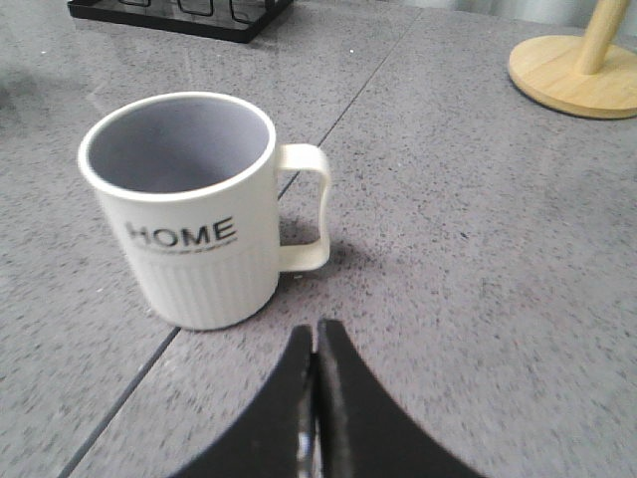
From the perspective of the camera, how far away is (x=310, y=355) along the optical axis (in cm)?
9.6

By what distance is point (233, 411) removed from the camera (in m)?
0.224

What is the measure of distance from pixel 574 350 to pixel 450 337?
60 mm

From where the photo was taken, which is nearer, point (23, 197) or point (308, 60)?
point (23, 197)

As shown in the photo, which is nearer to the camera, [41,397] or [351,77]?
[41,397]

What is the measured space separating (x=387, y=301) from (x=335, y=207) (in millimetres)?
81

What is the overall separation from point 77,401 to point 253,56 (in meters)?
0.355

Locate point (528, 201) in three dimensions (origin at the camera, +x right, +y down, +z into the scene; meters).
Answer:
(0.140, -0.017, 0.325)

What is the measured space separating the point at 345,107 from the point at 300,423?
363mm

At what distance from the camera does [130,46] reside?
0.495 meters

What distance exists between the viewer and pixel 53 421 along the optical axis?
0.728 ft

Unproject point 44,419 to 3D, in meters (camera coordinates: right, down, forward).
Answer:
(-0.122, 0.087, 0.223)

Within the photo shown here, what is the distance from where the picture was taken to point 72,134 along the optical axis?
0.384 meters

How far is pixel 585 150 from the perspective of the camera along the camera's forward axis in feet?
1.197

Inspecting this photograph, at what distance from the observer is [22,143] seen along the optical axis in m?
0.376

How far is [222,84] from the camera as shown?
1.444 ft

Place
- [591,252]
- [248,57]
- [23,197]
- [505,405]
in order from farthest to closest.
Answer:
[248,57] → [23,197] → [591,252] → [505,405]

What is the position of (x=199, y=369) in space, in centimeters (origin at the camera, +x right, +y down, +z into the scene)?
(-5.6, 6.9, 23.9)

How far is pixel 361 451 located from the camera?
6.5 centimetres

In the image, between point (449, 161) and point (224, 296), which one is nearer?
point (224, 296)

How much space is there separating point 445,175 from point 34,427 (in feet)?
0.919

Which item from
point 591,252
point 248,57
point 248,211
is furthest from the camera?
point 248,57

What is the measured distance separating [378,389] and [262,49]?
1.506ft
